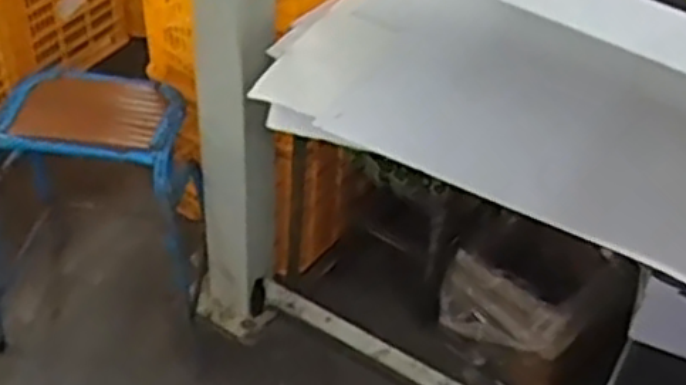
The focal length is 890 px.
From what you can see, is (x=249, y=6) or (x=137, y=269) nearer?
(x=249, y=6)

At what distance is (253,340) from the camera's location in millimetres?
1809

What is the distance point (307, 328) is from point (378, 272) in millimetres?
182

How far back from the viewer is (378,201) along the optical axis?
175.4cm

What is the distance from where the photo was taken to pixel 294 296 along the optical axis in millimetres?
1808

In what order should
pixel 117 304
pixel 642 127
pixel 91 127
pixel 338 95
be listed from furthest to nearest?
pixel 117 304 > pixel 91 127 > pixel 338 95 > pixel 642 127

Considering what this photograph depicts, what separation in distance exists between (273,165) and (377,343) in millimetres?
396

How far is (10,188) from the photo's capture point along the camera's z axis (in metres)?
1.865

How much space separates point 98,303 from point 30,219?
23.0 centimetres

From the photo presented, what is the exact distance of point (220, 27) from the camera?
1456mm

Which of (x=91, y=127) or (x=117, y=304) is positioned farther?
(x=117, y=304)

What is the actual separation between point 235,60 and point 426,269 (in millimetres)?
559

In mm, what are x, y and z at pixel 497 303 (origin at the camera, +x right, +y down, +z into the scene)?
(284, 203, 1618)

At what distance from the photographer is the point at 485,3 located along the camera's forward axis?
4.905 feet

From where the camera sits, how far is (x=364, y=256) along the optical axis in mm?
1813

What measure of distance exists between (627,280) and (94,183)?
3.647 ft

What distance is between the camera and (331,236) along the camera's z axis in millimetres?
1826

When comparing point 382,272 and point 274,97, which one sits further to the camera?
point 382,272

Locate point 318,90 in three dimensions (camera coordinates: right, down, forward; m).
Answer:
(-0.036, -0.154, 1.354)

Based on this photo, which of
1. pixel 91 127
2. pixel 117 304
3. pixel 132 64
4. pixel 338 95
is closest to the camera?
pixel 338 95

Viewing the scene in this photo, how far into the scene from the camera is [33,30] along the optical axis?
7.327 ft

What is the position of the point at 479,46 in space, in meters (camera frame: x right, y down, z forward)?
(0.222, -0.237, 1.441)

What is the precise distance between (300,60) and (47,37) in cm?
111.1
